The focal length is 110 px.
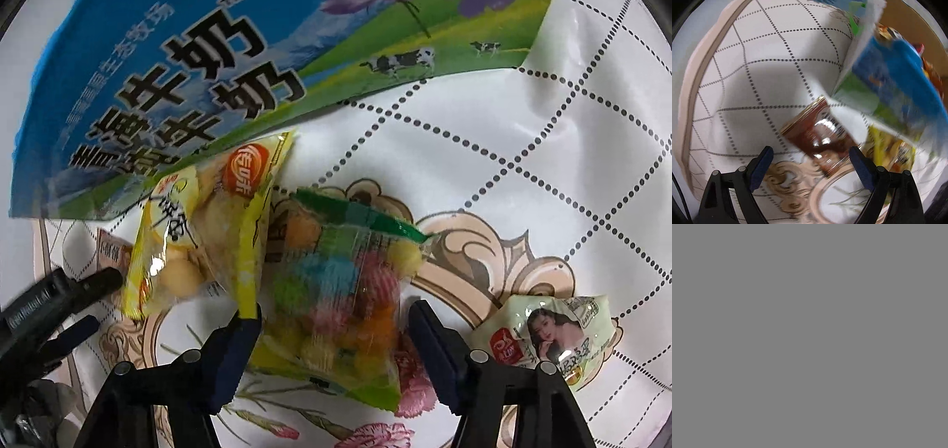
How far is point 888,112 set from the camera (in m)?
0.090

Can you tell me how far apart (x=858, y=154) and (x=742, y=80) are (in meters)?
0.147

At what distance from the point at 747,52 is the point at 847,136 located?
0.553 feet

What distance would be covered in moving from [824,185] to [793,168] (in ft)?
0.152

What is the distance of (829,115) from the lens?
117 millimetres

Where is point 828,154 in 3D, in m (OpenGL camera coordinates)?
(0.019, -0.041, -0.117)

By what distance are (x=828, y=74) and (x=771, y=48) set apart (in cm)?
7.7

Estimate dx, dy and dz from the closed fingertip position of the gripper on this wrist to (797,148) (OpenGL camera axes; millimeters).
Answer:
(-15, 2, 19)

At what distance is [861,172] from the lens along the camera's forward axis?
0.072 metres

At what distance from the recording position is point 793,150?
11.0 cm

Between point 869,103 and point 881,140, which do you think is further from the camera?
point 881,140

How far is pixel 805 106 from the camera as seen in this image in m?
0.111

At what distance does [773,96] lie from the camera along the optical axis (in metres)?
0.105

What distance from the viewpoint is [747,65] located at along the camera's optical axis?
0.328 feet

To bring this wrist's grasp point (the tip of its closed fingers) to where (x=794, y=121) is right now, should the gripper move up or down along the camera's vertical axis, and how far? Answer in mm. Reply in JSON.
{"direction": "up", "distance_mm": 31}

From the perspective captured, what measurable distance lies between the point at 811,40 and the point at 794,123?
105 mm

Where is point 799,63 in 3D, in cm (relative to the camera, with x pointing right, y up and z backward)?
(-1.4, 6.1, -10.6)

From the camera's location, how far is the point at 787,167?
4.22 inches

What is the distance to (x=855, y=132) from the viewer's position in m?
0.124

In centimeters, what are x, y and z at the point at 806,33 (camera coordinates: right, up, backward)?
(-0.7, 11.2, -10.5)

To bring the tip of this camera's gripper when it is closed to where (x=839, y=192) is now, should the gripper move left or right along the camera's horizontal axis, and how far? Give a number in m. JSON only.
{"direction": "right", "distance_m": 0.037}

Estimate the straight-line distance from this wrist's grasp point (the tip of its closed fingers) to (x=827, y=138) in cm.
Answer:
2.6

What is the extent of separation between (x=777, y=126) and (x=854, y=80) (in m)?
0.085
